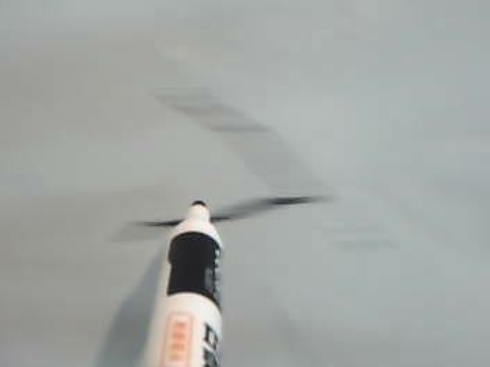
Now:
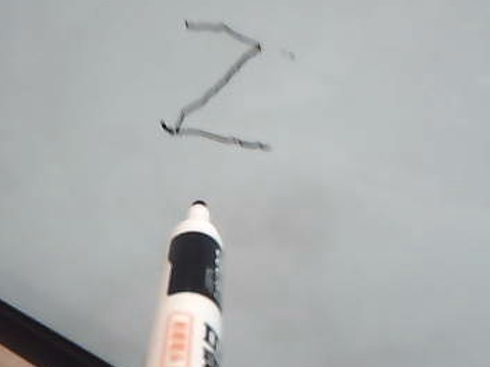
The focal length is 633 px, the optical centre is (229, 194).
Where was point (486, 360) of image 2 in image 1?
out of view
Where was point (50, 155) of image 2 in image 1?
out of view
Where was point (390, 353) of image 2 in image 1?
out of view
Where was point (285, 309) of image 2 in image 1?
out of view
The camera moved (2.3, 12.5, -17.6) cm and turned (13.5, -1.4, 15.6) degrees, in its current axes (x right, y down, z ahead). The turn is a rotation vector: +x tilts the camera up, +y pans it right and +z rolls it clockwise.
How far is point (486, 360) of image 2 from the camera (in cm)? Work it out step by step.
Same point in image 1: out of view, so can't triangulate
Depth ≈ 33.7 cm
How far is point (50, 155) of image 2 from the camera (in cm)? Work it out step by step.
Same point in image 1: out of view, so can't triangulate
Depth ≈ 48.3 cm
